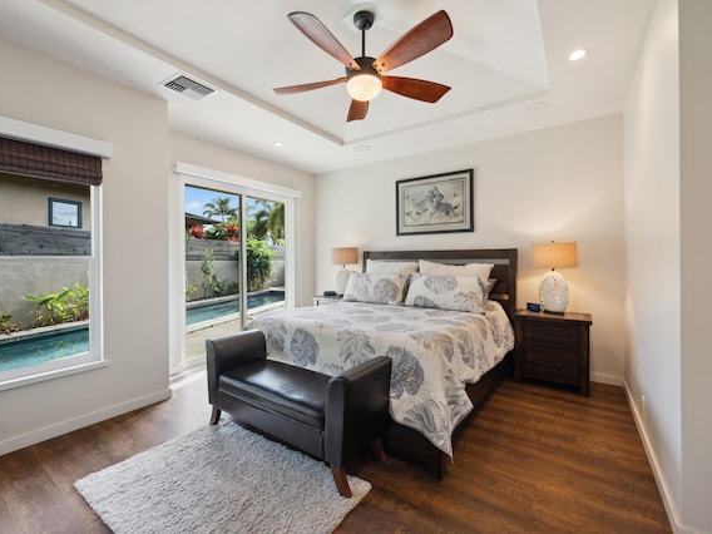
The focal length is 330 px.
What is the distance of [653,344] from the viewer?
193cm

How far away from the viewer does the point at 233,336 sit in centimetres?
248

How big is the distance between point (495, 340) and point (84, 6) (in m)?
3.67

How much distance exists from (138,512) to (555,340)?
3329mm

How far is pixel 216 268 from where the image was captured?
4.11m

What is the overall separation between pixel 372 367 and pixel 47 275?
2.47 meters

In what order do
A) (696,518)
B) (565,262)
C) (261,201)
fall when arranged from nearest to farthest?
1. (696,518)
2. (565,262)
3. (261,201)

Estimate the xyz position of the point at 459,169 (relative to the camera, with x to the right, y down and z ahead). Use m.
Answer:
(1.29, -1.21, 4.10)

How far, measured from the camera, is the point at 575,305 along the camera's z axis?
3421mm

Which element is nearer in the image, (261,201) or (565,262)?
(565,262)

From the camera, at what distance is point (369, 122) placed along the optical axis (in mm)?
3575

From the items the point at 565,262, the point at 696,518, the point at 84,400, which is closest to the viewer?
the point at 696,518

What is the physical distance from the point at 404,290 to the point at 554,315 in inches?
58.5

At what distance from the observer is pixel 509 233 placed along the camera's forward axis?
12.4 ft

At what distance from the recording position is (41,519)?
1.58 meters

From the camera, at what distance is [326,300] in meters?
4.39

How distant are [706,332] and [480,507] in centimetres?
128

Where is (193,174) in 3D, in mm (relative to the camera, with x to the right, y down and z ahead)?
(-1843, -1047, 3725)

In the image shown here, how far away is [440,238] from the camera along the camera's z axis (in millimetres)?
4258

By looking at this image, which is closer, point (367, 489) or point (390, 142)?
point (367, 489)

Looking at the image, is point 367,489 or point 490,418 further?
point 490,418

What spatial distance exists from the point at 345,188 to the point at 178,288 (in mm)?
2742

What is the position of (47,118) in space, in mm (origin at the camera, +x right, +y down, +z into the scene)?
(-2154, -1036, 2279)
